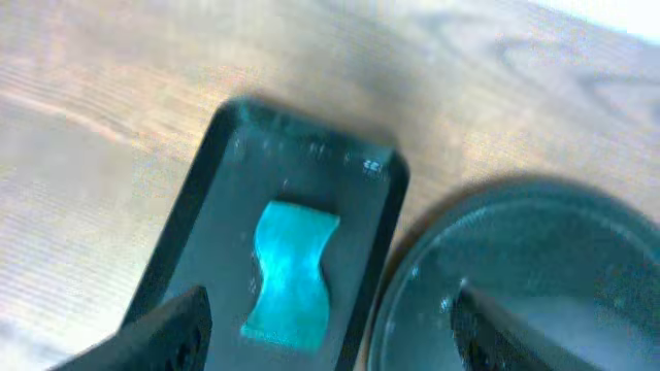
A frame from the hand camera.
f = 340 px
Q1. The point at (105,266) is how far from the camera in inches?
A1. Approx. 11.9 inches.

Q2. Find the depth of the point at (501,66). I need it in inches.
A2. Approx. 15.1 inches.

Q3. Estimate how far from the lens the teal sponge @ (294,270) is. I need it in inches.
A3. Approx. 11.4 inches.

Q4. What's the depth of the point at (341,204) in this frame in inches?
A4. Approx. 13.1 inches.

Q5. Distance of the point at (400,166) relative to the teal sponge @ (294,270) in inches?
A5. Approx. 5.3 inches.

Q6. What's the length of the vector from the point at (105,266) to the point at (224,208) in inches?
A6. Approx. 4.6 inches.

